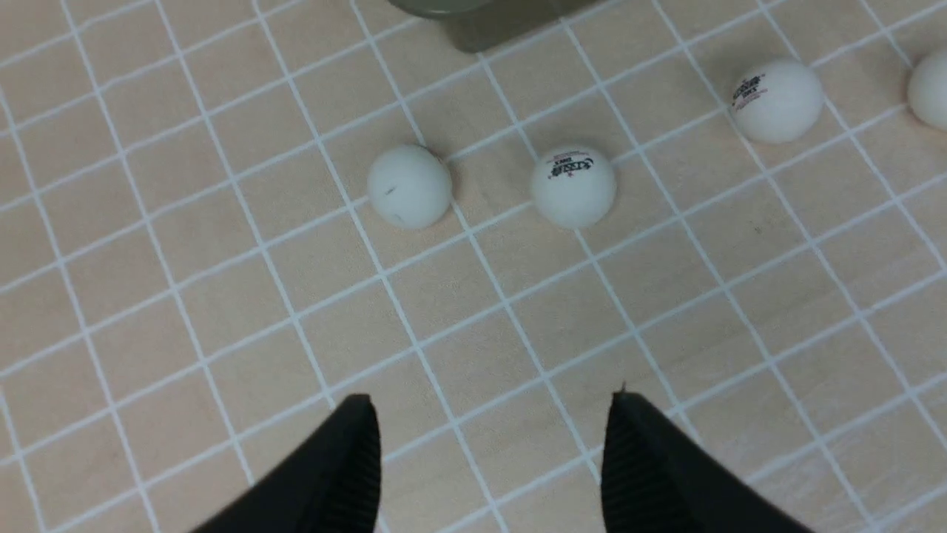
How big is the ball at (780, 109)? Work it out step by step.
Real span ≈ 3.7 cm
Edges: (765, 63), (791, 141)
Span in the image = √((791 - 765)² + (141 - 63)²) = 82 px
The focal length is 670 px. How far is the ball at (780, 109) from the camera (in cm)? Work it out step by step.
Depth = focal length · real span / span in the image = 670 · 3.7 / 82 = 30.2 cm
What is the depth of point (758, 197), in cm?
32.5
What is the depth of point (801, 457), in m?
0.295
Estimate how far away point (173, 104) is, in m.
0.351
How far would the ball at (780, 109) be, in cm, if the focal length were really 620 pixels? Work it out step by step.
Depth = focal length · real span / span in the image = 620 · 3.7 / 82 = 28.0 cm
